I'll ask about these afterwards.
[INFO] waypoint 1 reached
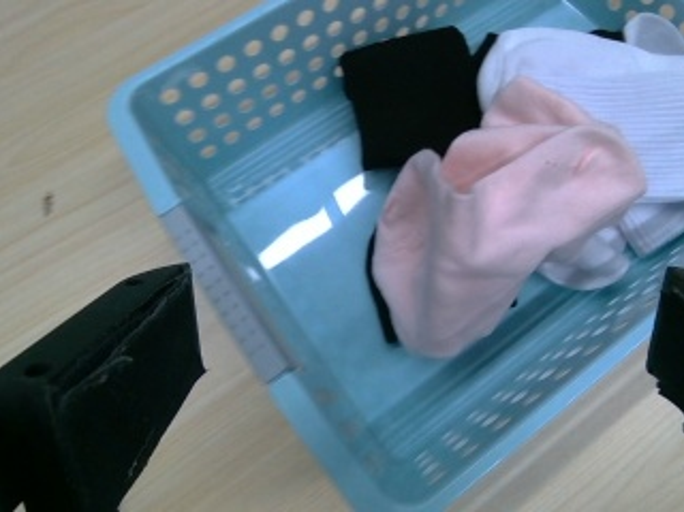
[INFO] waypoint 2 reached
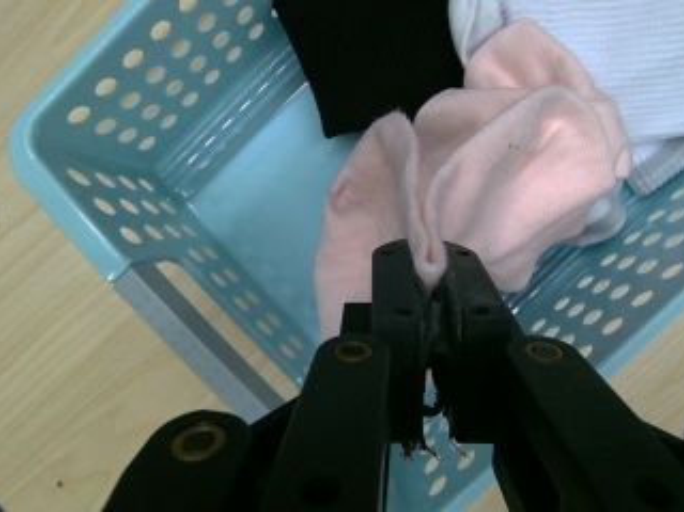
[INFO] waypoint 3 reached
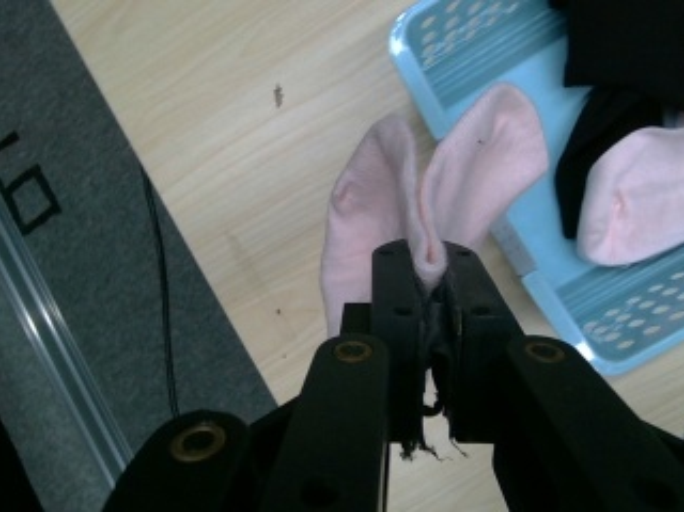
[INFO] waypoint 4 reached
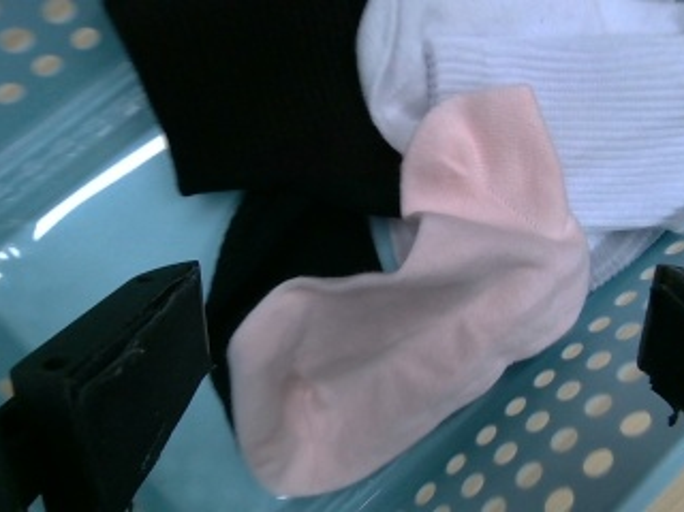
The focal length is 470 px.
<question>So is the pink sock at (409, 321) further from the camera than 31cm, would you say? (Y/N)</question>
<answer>N</answer>
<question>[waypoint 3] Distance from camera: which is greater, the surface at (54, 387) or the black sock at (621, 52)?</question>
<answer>I think the surface at (54, 387).</answer>
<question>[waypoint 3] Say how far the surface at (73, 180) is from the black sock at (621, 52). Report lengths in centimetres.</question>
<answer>That's roughly 107.7cm.</answer>
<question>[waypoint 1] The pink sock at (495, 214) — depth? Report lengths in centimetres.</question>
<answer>18.1cm from the camera.</answer>
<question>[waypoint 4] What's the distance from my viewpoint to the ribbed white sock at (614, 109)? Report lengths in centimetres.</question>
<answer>That's 15.7cm.</answer>
